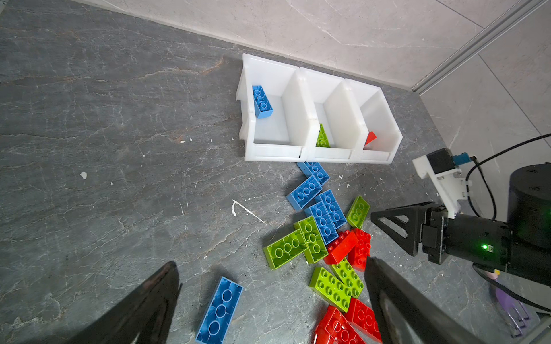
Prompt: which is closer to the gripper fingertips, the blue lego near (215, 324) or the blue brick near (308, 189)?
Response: blue lego

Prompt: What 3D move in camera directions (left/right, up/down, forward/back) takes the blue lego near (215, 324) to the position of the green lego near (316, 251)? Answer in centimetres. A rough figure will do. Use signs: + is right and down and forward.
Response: [+14, -5, +8]

